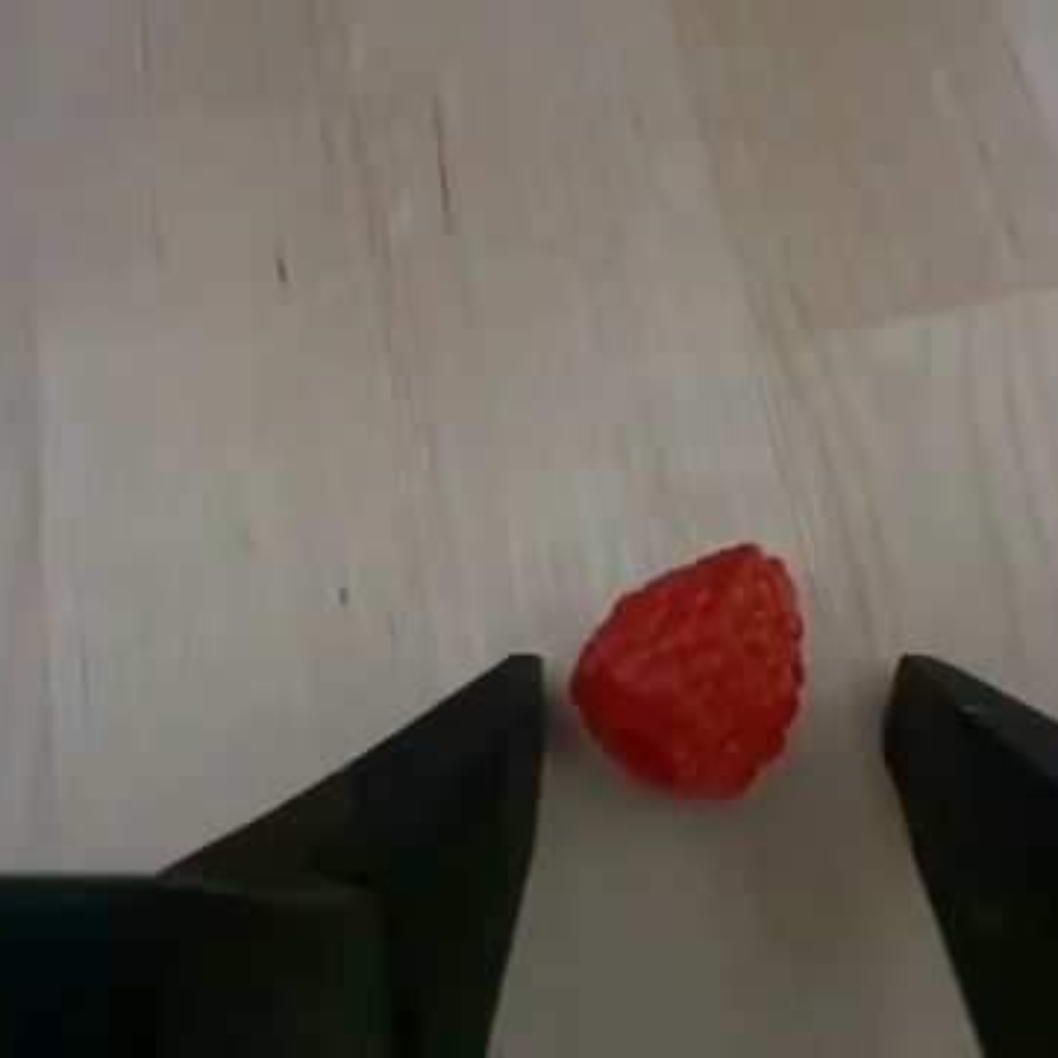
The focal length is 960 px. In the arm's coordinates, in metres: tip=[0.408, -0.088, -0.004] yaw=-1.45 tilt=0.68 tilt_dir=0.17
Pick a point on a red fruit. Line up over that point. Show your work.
Red fruit: pixel (689, 674)
Going straight down, the gripper lands at: (722, 704)
Error right in the picture ≈ -0.004 m
Error up in the picture ≈ 0.000 m
Picture right, in the arm's axes = (cos(yaw), sin(yaw)) = (cos(-1.45), sin(-1.45)) = (0.121, -0.993)
Picture up, in the arm's axes = (-sin(yaw), cos(yaw)) = (0.993, 0.121)
Move = error right · picture right + error up · picture up = -0.004 · (0.121, -0.993) + 0.000 · (0.993, 0.121) = (0.000, 0.004) m
Goal = tip + move = (0.408, -0.088) + (0.000, 0.004) = (0.408, -0.084) m
Distance to move = √(0.000² + 0.004²) = 0.004 m
Lined up already (within 0.02 m)? 0.004 < 0.02, so yes
